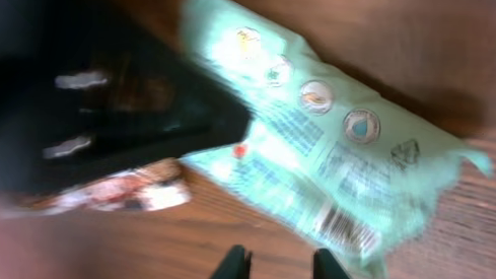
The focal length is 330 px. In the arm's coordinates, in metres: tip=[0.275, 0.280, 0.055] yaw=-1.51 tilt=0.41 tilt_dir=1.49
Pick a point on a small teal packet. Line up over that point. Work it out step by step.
Small teal packet: at (341, 164)
Where the gripper would land: (331, 197)
Error right in the picture ≈ 0.003 m
Error up in the picture ≈ 0.014 m
Picture right, in the arm's axes = (cos(yaw), sin(yaw)) = (cos(-1.51), sin(-1.51)) = (0.061, -0.998)
Picture up, in the arm's axes = (-sin(yaw), cos(yaw)) = (0.998, 0.061)
Move = error right × picture right + error up × picture up = 0.003 × (0.061, -0.998) + 0.014 × (0.998, 0.061) = (0.014, -0.002) m
Goal = tip + move = (0.275, 0.280) + (0.014, -0.002) = (0.289, 0.278) m
Length of the move = √(0.014² + (-0.002)²) = 0.014 m
Lined up to begin with (within 0.02 m)? 0.014 < 0.02, so yes
